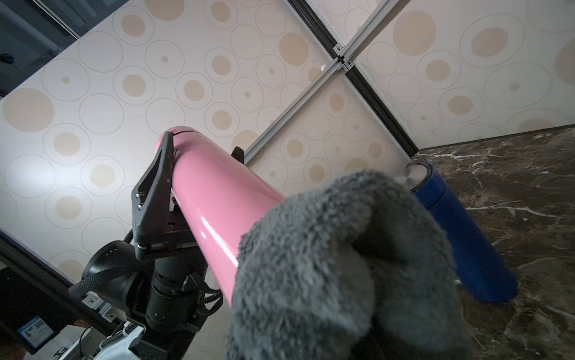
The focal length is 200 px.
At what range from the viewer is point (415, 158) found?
697 mm

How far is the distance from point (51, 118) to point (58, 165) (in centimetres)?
11.6

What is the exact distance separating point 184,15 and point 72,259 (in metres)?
0.715

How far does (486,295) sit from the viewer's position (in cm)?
29.7

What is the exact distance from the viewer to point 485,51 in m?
0.435

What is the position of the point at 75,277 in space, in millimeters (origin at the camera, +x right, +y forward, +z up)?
(-572, 541, -248)

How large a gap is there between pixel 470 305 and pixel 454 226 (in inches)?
6.06

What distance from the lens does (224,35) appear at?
62.8 centimetres

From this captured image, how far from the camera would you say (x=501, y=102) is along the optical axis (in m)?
0.476

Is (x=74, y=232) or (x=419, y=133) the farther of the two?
(x=419, y=133)

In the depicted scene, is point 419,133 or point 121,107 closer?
point 121,107

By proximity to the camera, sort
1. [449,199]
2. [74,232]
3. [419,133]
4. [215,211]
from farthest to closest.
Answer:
[419,133]
[74,232]
[449,199]
[215,211]

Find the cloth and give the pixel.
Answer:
[326,265]

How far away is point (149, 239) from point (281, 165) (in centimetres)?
51.7

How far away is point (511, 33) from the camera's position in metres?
0.390

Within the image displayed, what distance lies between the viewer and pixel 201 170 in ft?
0.493

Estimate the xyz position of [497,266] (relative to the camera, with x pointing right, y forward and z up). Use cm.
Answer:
(30.0, 28.4, -11.6)

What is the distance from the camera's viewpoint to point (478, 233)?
27.8cm
